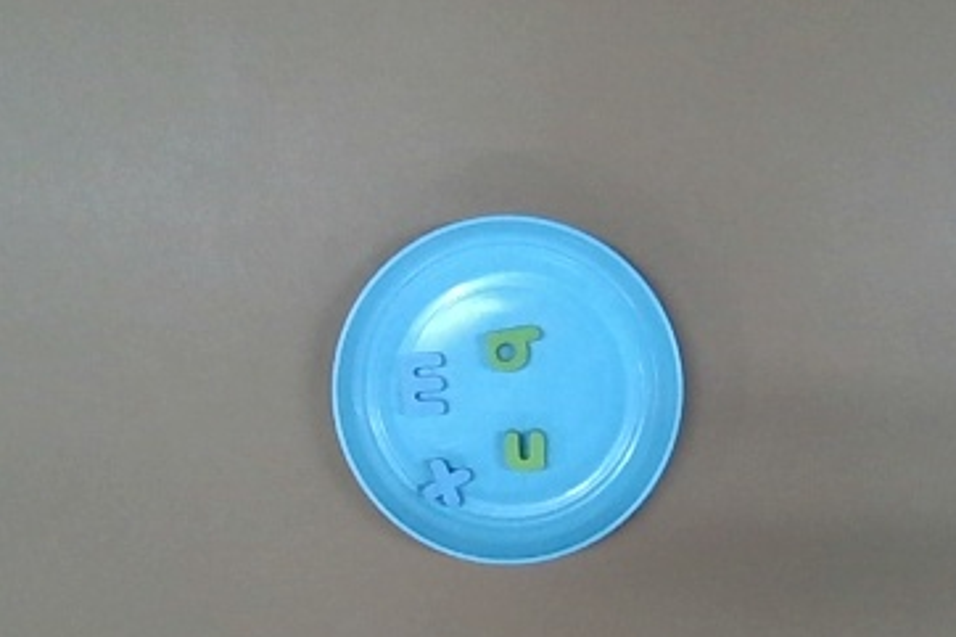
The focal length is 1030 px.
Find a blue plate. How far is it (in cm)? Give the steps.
Position in the image: (508, 360)
Edges: (334, 389), (682, 389)
Size in the image = 682 - 334 = 348 px
Physical size ≈ 20.0 cm
Depth = focal length · physical size / size in the image = 1030 · 20.0 / 348 = 59.2 cm
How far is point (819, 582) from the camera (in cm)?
62.7
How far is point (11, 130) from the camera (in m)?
0.587
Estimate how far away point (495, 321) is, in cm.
60.2
